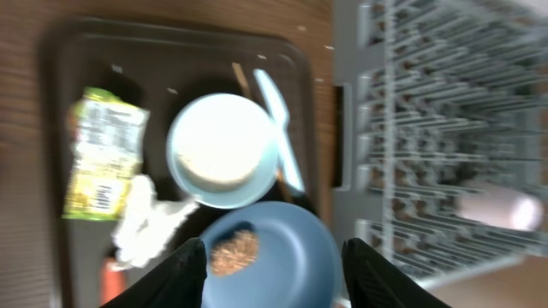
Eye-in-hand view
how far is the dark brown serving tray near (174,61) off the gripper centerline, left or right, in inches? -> 4.5 in left
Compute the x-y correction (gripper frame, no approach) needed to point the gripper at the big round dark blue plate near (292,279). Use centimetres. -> 2.2 cm right, 24.4 cm down
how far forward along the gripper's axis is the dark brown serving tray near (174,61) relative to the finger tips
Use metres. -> 0.255 m
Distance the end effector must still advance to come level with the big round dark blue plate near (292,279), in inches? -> 7.5 in
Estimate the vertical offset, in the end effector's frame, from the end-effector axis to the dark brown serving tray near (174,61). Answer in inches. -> 1.2 in up
